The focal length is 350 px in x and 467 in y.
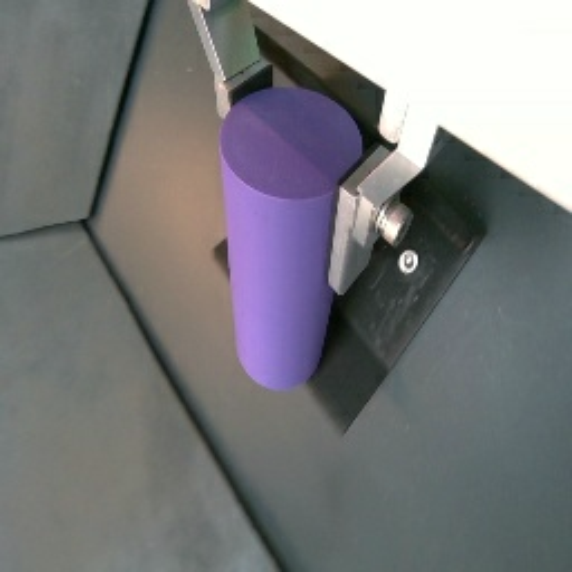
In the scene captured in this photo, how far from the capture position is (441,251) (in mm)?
184

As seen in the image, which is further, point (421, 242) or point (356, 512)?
point (356, 512)

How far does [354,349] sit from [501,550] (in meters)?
0.112

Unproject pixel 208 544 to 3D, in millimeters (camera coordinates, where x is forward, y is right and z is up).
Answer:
(266, -54, -149)

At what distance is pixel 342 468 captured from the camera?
0.235 m

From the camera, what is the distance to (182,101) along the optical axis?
28.4 cm

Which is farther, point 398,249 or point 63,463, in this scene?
point 63,463

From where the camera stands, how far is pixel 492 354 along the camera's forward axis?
182mm

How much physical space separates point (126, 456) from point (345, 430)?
0.646 feet

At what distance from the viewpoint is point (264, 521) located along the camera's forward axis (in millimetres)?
276

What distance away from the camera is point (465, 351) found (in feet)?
0.619

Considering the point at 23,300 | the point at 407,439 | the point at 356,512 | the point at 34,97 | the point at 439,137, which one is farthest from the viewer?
the point at 23,300

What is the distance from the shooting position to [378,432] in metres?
0.219

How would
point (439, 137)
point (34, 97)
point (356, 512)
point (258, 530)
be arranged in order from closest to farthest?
point (439, 137) < point (356, 512) < point (258, 530) < point (34, 97)

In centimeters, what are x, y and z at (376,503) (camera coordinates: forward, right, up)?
(22.4, 6.3, -10.6)

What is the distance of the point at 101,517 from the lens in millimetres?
274

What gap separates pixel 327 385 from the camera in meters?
0.200

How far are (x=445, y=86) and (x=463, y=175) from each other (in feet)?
0.456

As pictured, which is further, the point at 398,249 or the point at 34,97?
the point at 34,97

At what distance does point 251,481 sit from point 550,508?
0.194m

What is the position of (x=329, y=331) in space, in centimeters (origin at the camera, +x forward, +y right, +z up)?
(21.3, 3.0, -2.1)

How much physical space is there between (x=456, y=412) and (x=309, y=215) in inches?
5.53

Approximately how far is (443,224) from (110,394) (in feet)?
0.953
